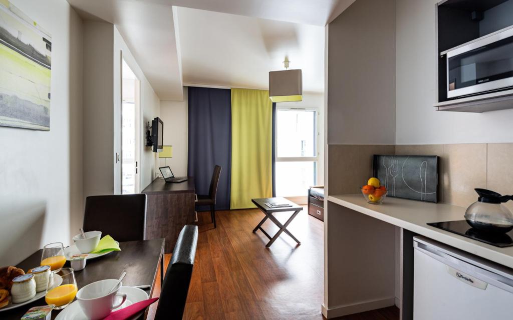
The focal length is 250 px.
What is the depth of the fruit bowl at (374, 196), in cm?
164.6
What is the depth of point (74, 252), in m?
1.25
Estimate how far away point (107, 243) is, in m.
1.29
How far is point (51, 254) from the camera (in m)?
1.07
